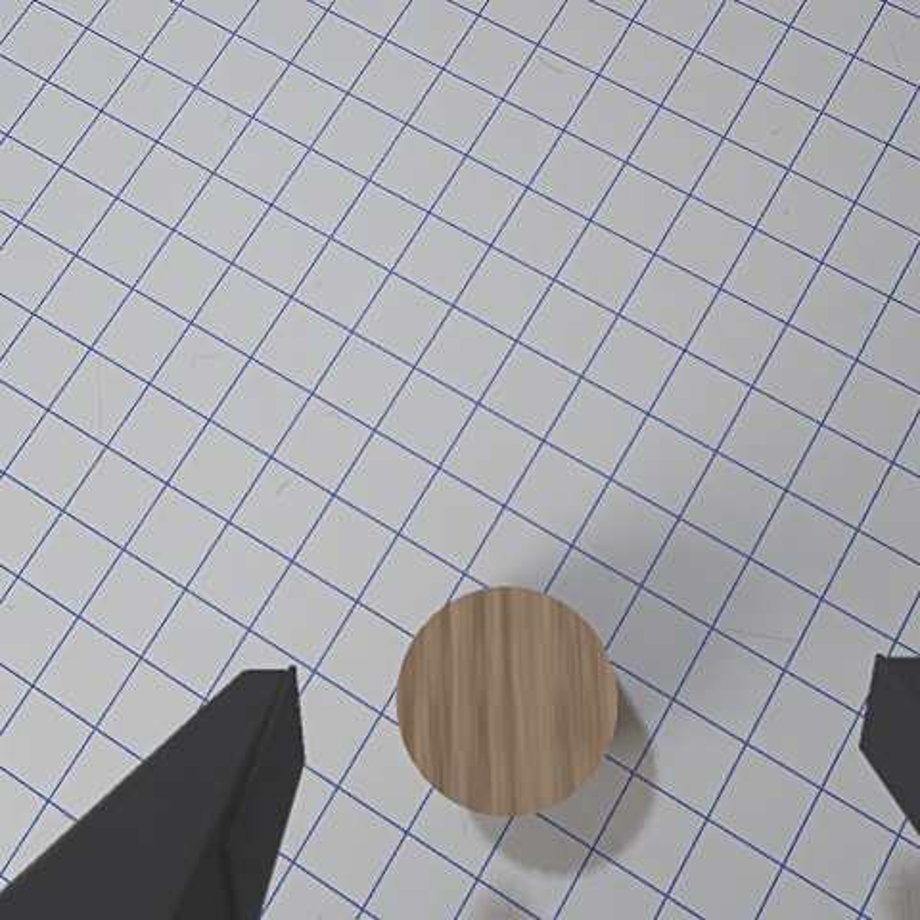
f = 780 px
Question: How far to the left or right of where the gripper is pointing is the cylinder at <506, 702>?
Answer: Left by 0.010 m

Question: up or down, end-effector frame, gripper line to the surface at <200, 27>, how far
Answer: Up by 0.111 m

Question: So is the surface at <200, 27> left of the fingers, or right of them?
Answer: Left

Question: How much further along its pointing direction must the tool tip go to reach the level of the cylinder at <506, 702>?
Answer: ~0.034 m

